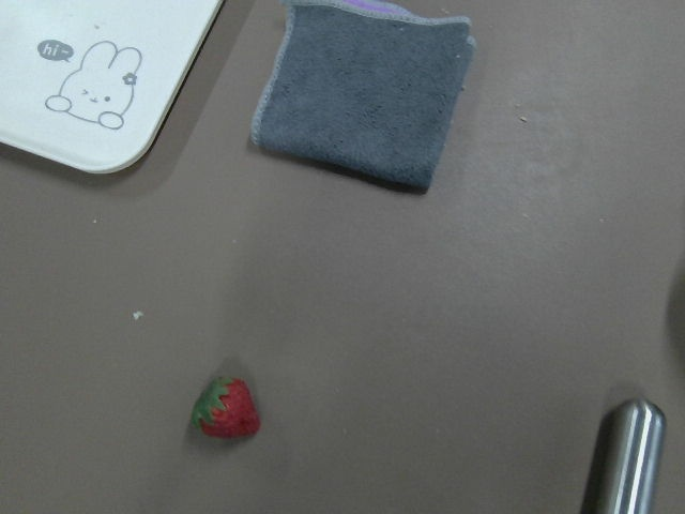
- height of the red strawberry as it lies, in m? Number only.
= 0.023
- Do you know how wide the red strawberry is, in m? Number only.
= 0.032
